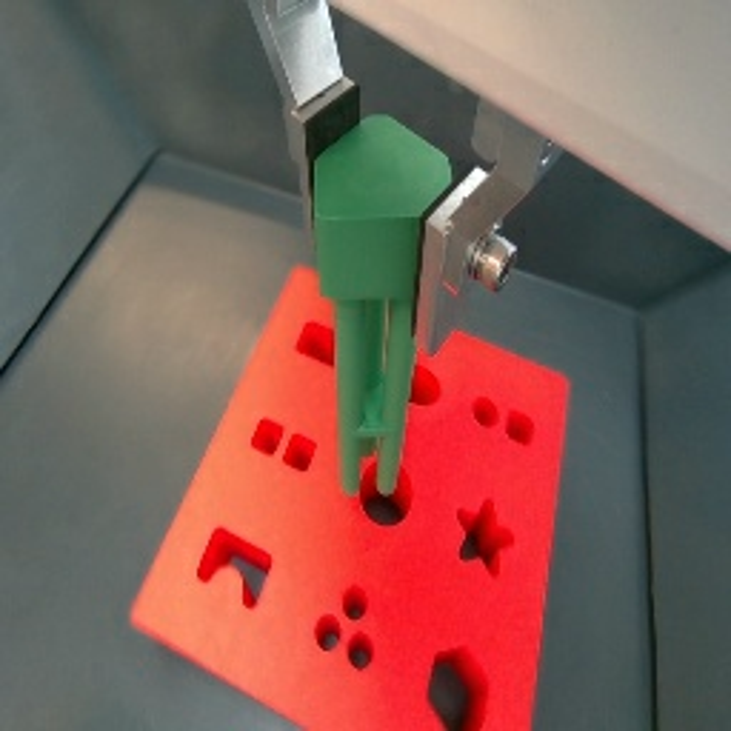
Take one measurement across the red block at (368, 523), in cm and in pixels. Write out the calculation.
True size: about 22.9 cm
Edge pixels: (206, 456), (543, 597)
Size in pixels = sqrt((543 - 206)^2 + (597 - 456)^2) = 365 px
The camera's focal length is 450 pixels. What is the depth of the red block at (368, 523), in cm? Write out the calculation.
Depth = focal length * true size / size in pixels = 450 * 22.9 / 365 = 28.2 cm
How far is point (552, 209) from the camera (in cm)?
40.3
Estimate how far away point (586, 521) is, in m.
0.35
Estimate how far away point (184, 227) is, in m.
0.47
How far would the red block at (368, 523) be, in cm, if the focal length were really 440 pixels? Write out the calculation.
Depth = focal length * true size / size in pixels = 440 * 22.9 / 365 = 27.6 cm
